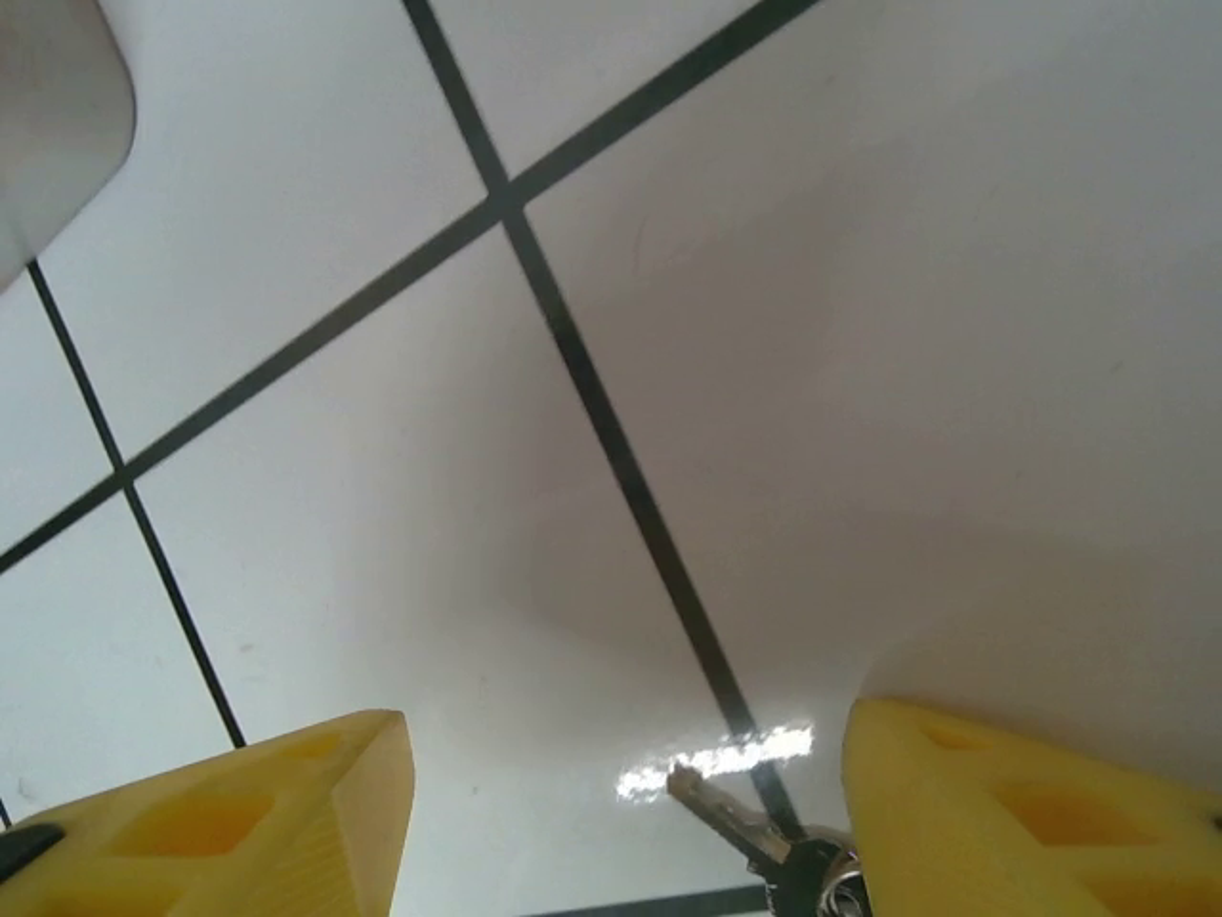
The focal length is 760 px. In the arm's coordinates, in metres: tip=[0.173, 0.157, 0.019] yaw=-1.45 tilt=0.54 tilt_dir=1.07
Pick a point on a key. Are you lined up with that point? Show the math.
Key: at (722, 801)
Going straight down, the gripper lands at: (661, 707)
Error right in the picture ≈ 0.009 m
Error up in the picture ≈ -0.012 m
Picture right, in the arm's axes = (cos(yaw), sin(yaw)) = (cos(-1.45), sin(-1.45)) = (0.121, -0.993)
Picture up, in the arm's axes = (-sin(yaw), cos(yaw)) = (0.993, 0.121)
Move = error right × picture right + error up × picture up = 0.009 × (0.121, -0.993) + (-0.012) × (0.993, 0.121) = (-0.011, -0.010) m
Goal = tip + move = (0.173, 0.157) + (-0.011, -0.010) = (0.162, 0.147) m
Distance to move = √((-0.011)² + (-0.010)²) = 0.015 m
Lined up (within 0.02 m)? 0.015 < 0.02, so yes
